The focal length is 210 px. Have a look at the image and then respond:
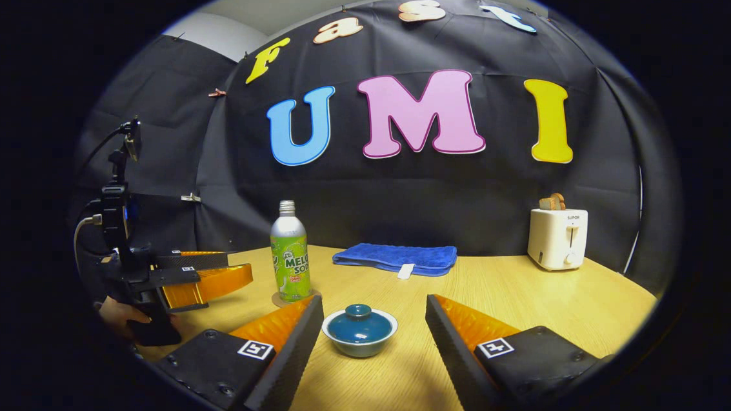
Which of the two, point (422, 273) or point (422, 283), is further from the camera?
point (422, 273)

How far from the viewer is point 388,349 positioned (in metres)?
0.20

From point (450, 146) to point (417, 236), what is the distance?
34.7 cm

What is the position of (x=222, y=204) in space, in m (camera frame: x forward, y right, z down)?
(0.974, -0.817, -0.014)

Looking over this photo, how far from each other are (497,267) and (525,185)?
0.28 metres

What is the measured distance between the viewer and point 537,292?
0.26 meters

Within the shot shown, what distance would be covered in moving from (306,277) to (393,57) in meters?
0.83

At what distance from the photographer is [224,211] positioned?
38.30 inches

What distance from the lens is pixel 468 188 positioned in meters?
0.56

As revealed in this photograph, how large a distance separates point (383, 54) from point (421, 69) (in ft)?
0.60

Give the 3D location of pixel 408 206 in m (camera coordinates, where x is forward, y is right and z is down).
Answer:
(0.661, 0.140, 0.005)

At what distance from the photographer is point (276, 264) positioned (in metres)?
0.31

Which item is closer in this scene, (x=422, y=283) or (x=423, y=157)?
(x=422, y=283)

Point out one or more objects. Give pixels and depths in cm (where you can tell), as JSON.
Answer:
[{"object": "wooden table", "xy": [540, 307]}, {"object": "bottle", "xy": [290, 251], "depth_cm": 30.5}, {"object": "white toaster", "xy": [558, 237]}, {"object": "folded blue towel", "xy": [398, 258], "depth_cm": 57.9}, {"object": "dark blue lid", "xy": [359, 322], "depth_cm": 18.3}]

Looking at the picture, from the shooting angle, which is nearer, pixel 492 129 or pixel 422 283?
pixel 422 283

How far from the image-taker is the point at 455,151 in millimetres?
553

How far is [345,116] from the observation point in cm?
69.1

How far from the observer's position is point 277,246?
30.5cm
